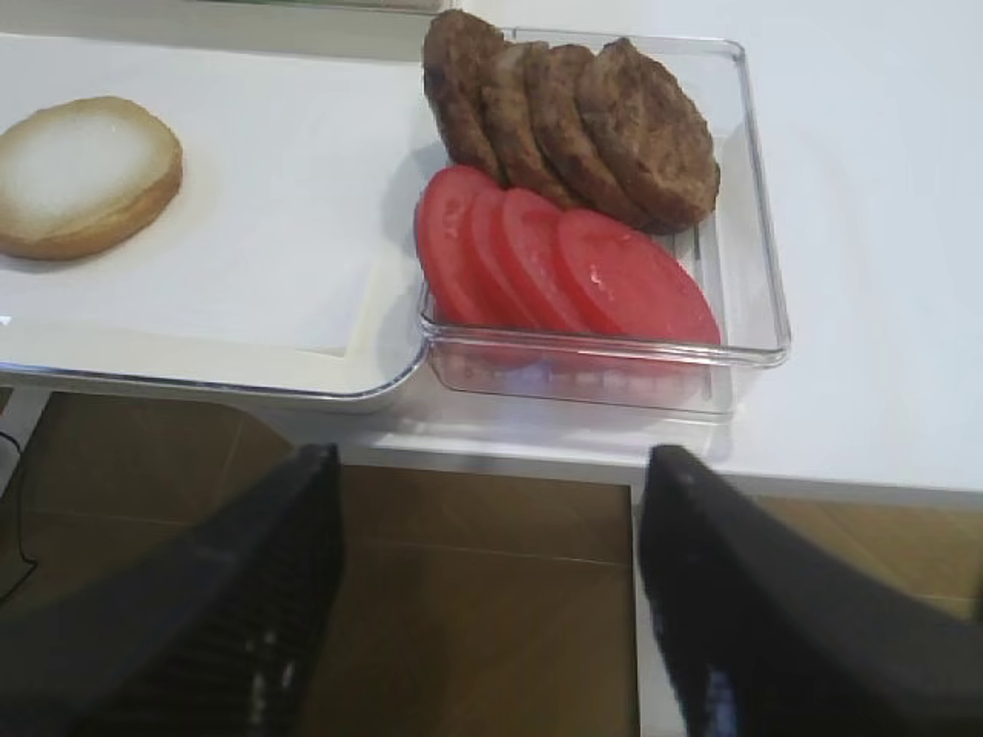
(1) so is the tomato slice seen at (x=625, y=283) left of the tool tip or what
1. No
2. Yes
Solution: 1
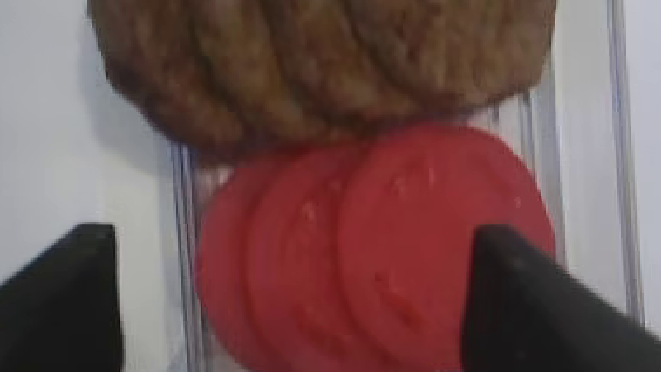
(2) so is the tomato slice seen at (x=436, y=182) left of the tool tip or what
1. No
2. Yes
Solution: 1
